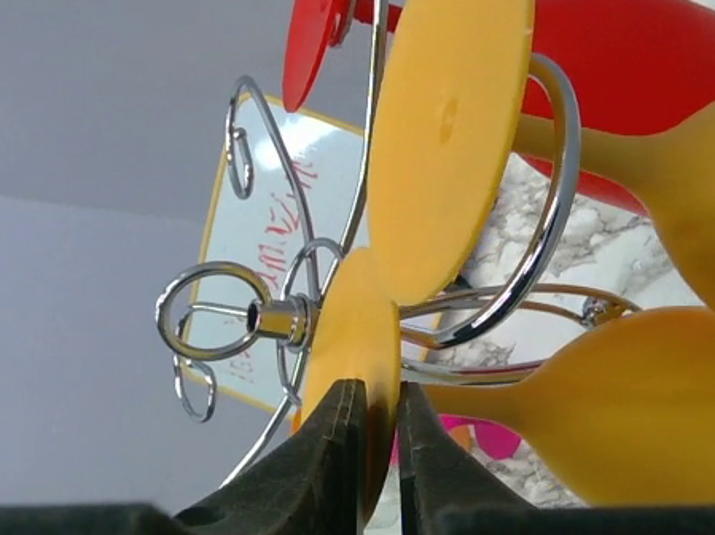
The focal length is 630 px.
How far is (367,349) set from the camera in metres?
0.147

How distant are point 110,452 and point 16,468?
11.9 cm

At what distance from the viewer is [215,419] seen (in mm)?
1001

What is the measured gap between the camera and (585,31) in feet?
0.678

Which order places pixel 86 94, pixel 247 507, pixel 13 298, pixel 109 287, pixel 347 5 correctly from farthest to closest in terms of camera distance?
pixel 109 287 → pixel 13 298 → pixel 86 94 → pixel 347 5 → pixel 247 507

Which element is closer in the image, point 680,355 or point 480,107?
point 480,107

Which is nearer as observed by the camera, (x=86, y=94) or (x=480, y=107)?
(x=480, y=107)

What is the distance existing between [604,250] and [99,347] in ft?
2.486

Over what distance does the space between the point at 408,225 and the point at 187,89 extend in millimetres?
638

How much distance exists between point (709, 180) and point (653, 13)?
0.109 m

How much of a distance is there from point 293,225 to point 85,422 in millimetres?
484

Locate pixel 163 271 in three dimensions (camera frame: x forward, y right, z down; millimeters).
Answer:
(1039, -313, 8)

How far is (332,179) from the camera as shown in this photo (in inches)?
26.10

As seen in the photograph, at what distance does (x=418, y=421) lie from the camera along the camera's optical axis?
108mm

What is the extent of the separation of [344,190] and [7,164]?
0.490 meters

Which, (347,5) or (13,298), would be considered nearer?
(347,5)

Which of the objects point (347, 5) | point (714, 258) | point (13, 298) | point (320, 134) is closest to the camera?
point (714, 258)

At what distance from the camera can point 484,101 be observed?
104mm

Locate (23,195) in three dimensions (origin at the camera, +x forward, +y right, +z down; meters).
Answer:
(0.953, -0.486, -0.104)

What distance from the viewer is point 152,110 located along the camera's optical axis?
74.5cm

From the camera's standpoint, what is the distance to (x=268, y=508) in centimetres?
7.4

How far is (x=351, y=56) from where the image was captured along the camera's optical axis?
0.661 meters

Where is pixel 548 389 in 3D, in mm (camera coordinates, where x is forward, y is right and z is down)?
(155, 49, 31)
